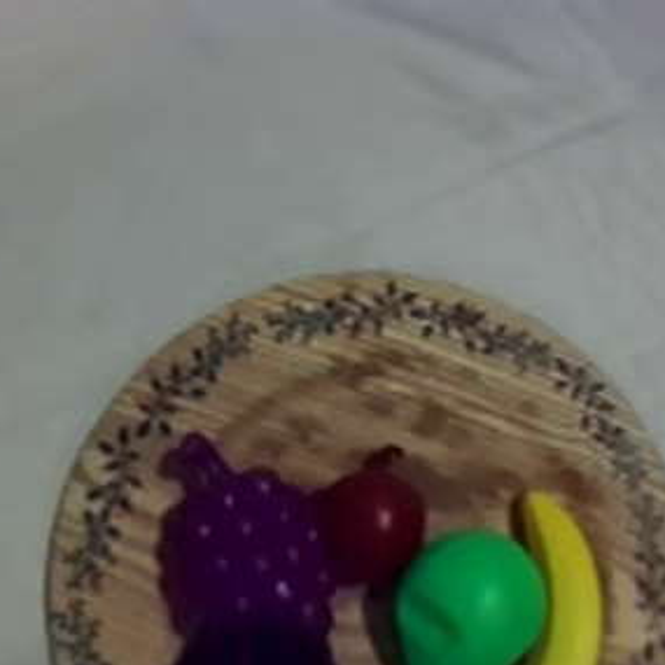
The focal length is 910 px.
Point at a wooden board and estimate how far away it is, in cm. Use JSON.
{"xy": [346, 365], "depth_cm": 45.7}
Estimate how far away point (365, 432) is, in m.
0.452
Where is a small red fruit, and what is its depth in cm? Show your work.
Pixel: (367, 505)
Endpoints: (352, 471), (396, 577)
Size in the image = sqrt((396 - 352)^2 + (577 - 471)^2) = 115 px
Real size ≈ 5.2 cm
Depth = focal length * real size / size in the image = 910 * 5.2 / 115 = 41.1 cm
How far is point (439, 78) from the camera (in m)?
0.526
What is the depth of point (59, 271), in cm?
47.2
